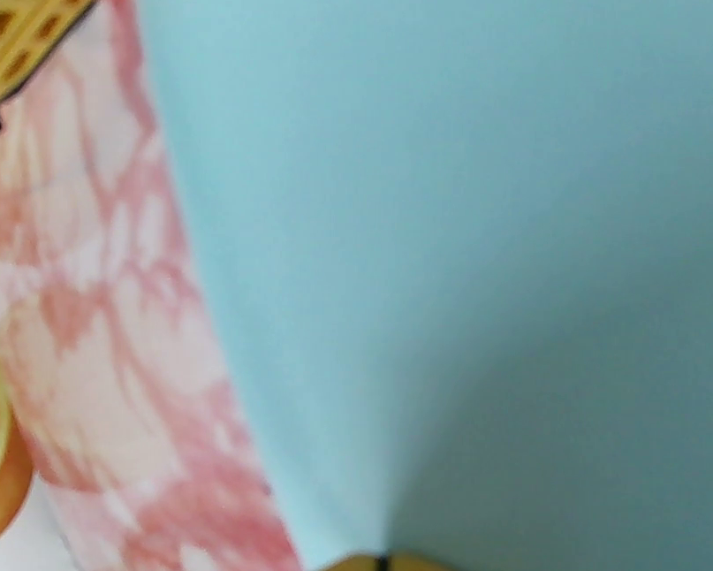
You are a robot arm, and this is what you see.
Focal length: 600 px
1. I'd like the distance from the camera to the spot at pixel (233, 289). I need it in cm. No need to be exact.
Roughly 10 cm.
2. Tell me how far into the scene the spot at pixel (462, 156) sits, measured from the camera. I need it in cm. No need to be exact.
Somewhere near 6 cm.
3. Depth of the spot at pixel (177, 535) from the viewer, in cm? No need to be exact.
Somewhere near 18 cm.
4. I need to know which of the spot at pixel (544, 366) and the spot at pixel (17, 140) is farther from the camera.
Farther: the spot at pixel (17, 140)
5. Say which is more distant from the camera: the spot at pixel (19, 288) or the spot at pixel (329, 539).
Farther: the spot at pixel (19, 288)
